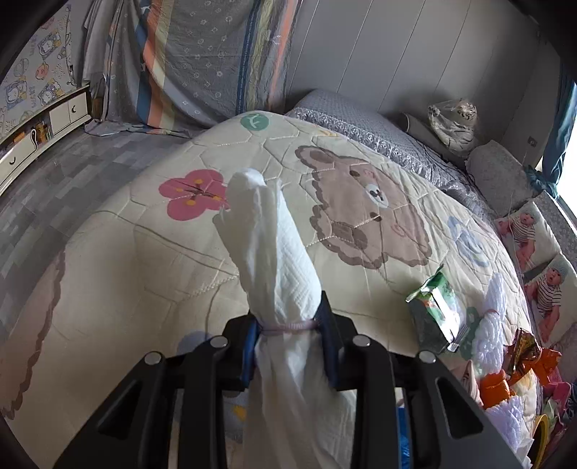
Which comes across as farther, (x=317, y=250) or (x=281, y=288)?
(x=317, y=250)

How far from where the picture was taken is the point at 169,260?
0.507 ft

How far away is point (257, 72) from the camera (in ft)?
3.638

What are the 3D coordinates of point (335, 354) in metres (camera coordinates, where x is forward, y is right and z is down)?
(0.074, 0.017, 0.040)

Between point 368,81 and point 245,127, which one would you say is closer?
point 245,127

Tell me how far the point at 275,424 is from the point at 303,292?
0.203 feet

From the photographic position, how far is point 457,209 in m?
0.365

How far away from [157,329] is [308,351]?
10.2 cm

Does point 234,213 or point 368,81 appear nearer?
point 234,213

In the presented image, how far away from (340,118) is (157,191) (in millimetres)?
1022

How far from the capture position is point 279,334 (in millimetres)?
94

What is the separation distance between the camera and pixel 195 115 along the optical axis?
135.4 centimetres

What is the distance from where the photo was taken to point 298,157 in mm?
301

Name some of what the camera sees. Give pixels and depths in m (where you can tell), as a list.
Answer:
- quilt [144, 260]: 0.148 m
- grey cover [361, 123]: 1.019 m
- green packet [435, 307]: 0.159 m
- white cabinet [43, 126]

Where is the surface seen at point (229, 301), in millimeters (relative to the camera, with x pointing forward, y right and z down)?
(150, -42, 39)

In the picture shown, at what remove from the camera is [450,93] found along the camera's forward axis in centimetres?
122.3

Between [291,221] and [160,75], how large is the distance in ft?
6.162

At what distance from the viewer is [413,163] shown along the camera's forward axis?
96.4cm
